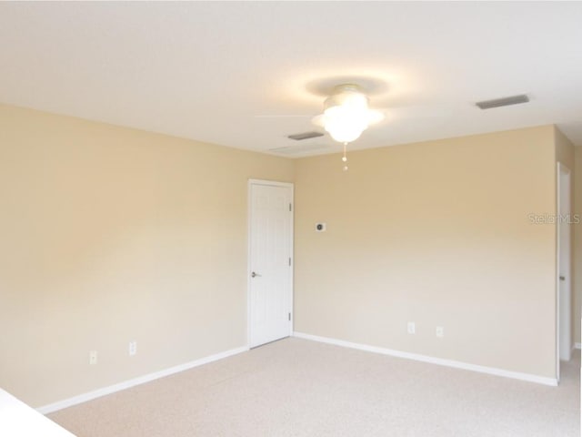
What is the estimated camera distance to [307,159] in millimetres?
5660

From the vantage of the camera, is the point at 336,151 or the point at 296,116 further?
the point at 336,151

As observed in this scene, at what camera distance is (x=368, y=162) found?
5.09 meters

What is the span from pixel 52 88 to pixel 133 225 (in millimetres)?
1492

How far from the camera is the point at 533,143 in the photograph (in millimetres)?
3957

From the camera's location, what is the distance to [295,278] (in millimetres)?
5727

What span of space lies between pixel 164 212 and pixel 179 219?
0.20m

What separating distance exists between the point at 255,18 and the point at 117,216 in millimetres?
2616

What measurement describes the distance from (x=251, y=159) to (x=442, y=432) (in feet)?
11.6

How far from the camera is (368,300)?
5035mm

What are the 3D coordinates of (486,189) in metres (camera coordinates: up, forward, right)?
(0.29, 4.23, 2.01)

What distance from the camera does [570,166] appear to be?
4.82 metres

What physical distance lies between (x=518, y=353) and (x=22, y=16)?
15.2ft

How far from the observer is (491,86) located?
276 centimetres

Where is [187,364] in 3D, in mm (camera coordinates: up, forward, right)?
(-1560, 4406, -1103)

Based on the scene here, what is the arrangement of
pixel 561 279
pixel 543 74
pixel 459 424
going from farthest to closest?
1. pixel 561 279
2. pixel 459 424
3. pixel 543 74

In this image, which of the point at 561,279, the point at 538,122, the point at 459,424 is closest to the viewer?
the point at 459,424

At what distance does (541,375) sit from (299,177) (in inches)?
140

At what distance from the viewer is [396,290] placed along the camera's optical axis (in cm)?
483

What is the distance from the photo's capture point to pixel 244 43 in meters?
2.11

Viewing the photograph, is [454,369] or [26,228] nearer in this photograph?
[26,228]

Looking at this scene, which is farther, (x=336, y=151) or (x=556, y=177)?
(x=336, y=151)

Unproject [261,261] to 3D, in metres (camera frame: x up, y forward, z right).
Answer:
(-0.55, 5.29, -0.38)
